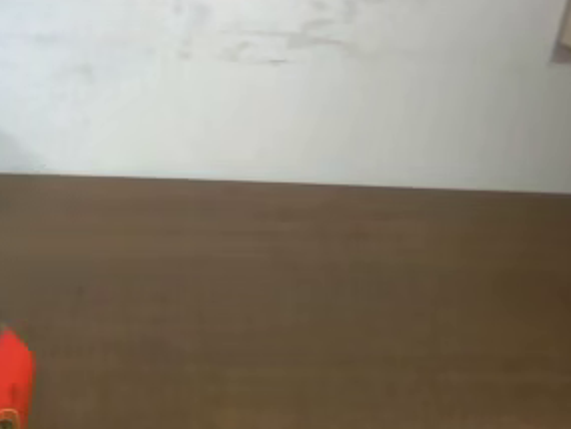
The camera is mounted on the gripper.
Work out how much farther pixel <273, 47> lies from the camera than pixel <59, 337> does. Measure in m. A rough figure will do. ~0.20 metres.
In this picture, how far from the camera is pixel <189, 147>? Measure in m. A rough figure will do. ~0.61 metres.
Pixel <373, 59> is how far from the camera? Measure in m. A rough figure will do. ~0.59 metres.
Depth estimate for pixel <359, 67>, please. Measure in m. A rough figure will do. ~0.60 metres.
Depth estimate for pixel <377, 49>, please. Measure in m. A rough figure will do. ~0.59 metres.
